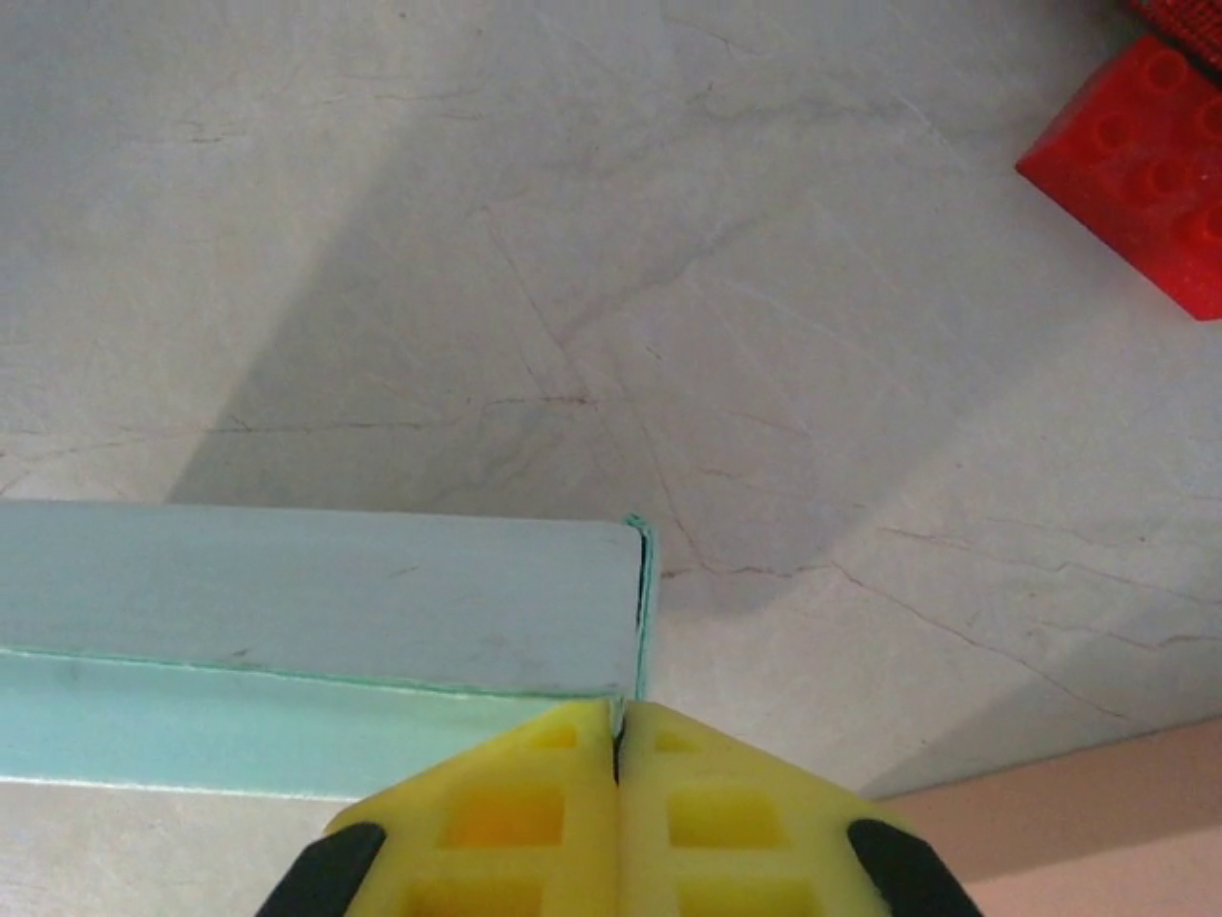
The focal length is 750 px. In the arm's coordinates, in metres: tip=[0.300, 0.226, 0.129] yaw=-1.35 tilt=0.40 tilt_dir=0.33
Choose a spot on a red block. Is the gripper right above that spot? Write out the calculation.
Red block: pixel (1131, 153)
Spot straight below the gripper: (632, 561)
Offset right in the picture ≈ 0.116 m
Offset up in the picture ≈ 0.099 m
Picture right, in the arm's axes = (cos(yaw), sin(yaw)) = (cos(-1.35), sin(-1.35)) = (0.219, -0.976)
Picture up, in the arm's axes = (-sin(yaw), cos(yaw)) = (0.976, 0.219)
Move = offset right · picture right + offset up · picture up = 0.116 · (0.219, -0.976) + 0.099 · (0.976, 0.219) = (0.122, -0.092) m
Goal = tip + move = (0.300, 0.226) + (0.122, -0.092) = (0.422, 0.134) m
Length of the move = √(0.122² + (-0.092)²) = 0.153 m
Lined up (within 0.02 m)? 0.153 ≥ 0.02, so no
